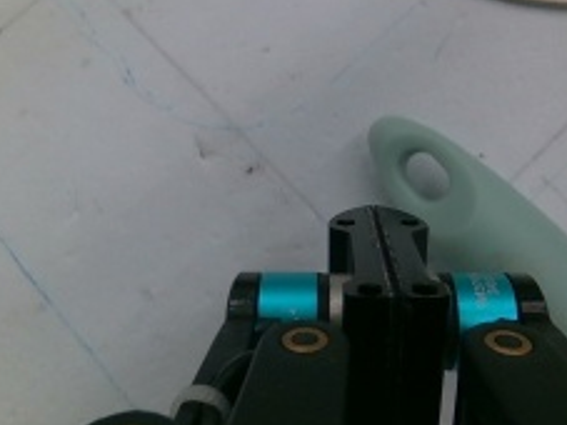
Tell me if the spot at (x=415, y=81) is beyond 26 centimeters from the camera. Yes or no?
no
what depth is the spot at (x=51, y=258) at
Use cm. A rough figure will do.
roughly 14 centimeters
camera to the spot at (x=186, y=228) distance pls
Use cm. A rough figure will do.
roughly 14 centimeters
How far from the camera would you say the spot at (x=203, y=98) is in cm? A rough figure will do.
roughly 14 centimeters
